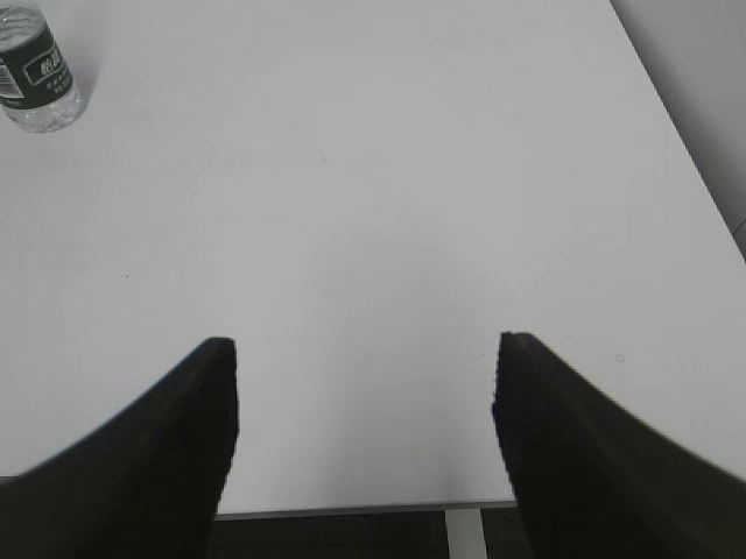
Q: Quick one: fingertip distance to the bottle near (36, 76), in m? Round it.
A: 0.43 m
